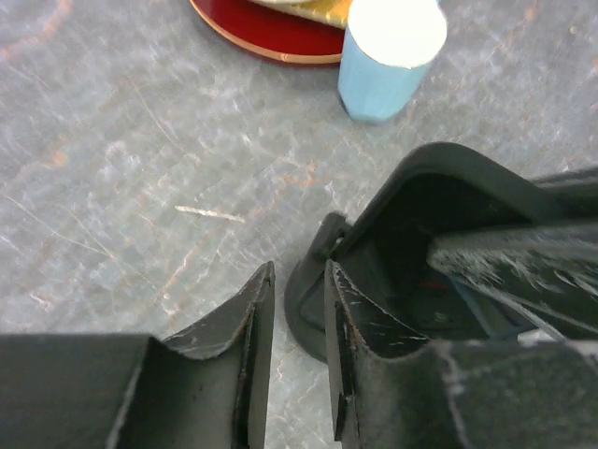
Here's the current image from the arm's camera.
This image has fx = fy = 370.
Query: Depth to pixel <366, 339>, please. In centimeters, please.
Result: Approx. 7.4 cm
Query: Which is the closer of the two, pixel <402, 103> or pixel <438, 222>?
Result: Pixel <438, 222>
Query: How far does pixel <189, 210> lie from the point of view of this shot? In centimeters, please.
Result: Approx. 36.3 cm
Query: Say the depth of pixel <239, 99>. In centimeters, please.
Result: Approx. 39.9 cm
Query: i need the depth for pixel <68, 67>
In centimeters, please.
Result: Approx. 39.8 cm
